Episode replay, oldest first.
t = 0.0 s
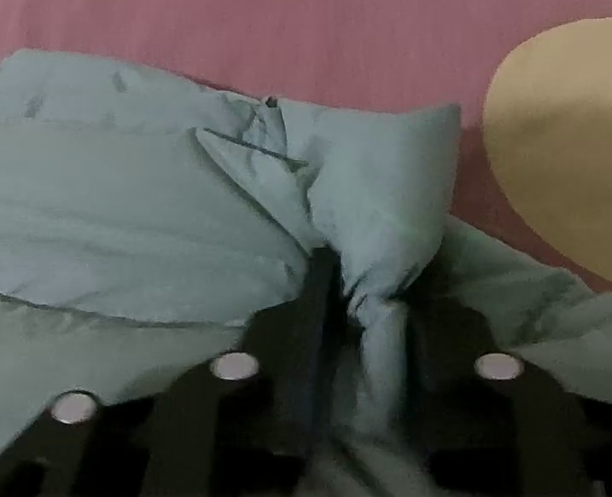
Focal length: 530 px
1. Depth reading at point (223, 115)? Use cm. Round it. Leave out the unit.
14
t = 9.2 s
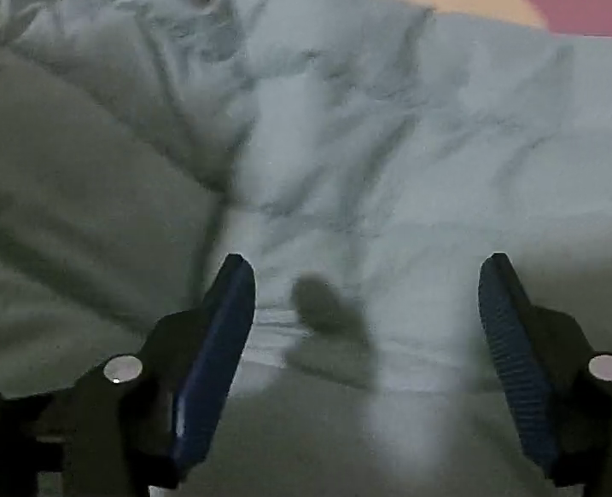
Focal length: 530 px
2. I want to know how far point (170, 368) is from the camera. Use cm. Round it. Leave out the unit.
8
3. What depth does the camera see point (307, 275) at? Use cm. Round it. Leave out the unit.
16
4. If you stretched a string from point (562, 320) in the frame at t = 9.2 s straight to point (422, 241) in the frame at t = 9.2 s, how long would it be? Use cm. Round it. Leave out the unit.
7
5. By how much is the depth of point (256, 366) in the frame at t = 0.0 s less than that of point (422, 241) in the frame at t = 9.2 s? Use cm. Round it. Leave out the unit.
8
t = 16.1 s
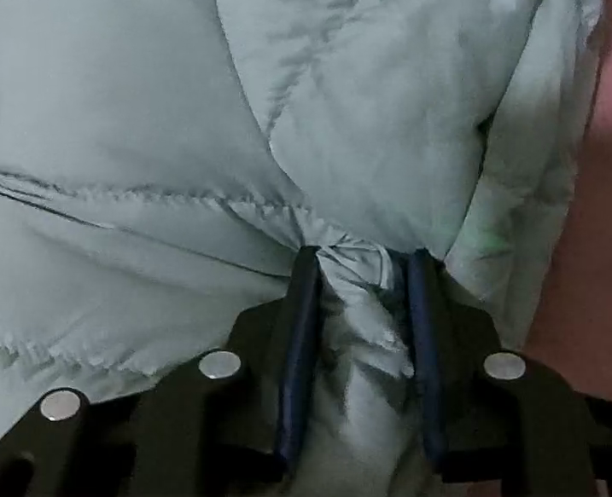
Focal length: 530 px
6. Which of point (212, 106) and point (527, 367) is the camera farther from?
point (212, 106)
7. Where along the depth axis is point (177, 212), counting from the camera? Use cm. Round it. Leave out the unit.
11
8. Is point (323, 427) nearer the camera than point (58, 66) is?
yes
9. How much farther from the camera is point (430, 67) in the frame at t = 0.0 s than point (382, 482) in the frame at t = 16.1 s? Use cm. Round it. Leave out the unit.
5
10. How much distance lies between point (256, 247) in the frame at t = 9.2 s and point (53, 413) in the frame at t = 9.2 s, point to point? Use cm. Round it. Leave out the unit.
10
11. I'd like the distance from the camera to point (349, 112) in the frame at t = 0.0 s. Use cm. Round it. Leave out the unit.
13
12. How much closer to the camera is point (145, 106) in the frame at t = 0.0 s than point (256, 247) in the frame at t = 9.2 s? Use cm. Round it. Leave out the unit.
3
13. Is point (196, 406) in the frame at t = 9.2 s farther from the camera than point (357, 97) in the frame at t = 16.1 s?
no
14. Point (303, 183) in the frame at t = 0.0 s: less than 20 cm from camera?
yes
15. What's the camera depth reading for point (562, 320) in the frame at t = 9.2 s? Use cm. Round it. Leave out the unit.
9
